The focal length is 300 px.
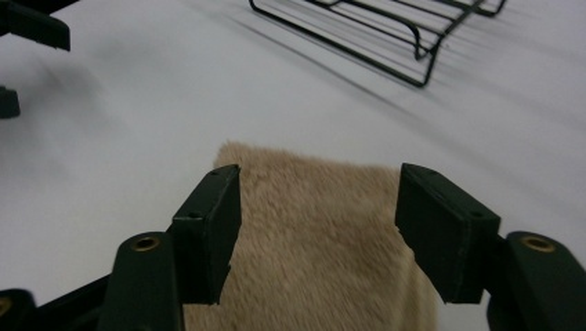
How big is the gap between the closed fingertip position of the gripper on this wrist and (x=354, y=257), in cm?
6.5

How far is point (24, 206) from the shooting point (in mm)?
207

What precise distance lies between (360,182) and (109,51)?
0.942 ft

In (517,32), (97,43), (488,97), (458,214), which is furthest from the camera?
(97,43)

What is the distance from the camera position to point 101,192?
205 mm

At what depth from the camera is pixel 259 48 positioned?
273 mm

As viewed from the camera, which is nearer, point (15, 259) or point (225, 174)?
point (225, 174)

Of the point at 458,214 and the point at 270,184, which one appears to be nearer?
the point at 458,214

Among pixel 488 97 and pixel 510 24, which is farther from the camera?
pixel 510 24

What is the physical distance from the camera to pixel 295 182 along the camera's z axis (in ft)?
0.621

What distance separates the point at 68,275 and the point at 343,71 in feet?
0.760

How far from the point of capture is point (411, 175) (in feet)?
0.303

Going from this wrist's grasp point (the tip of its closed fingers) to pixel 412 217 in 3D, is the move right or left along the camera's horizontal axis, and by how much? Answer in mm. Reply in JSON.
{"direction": "right", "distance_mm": 28}

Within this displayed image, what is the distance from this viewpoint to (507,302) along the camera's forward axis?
64 millimetres

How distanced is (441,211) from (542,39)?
24.5 centimetres

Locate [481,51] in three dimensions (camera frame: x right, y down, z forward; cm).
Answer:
(14.8, -8.9, 23.3)

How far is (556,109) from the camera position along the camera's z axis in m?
0.194

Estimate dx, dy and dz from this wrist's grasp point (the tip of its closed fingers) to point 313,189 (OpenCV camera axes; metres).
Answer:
(0.004, 0.008, 0.072)

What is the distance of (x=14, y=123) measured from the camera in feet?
0.851

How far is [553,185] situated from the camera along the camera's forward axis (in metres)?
0.166

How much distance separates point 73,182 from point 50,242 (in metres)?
0.044

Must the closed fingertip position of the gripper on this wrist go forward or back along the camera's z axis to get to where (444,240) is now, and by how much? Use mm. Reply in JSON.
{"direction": "back", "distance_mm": 36}

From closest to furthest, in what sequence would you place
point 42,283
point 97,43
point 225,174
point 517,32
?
1. point 225,174
2. point 42,283
3. point 517,32
4. point 97,43

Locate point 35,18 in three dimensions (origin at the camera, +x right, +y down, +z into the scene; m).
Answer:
(-0.205, -0.117, 0.238)

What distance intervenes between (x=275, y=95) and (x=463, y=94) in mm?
136

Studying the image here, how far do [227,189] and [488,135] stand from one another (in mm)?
178

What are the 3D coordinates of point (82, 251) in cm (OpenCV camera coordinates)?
(-12.8, 5.3, 18.2)
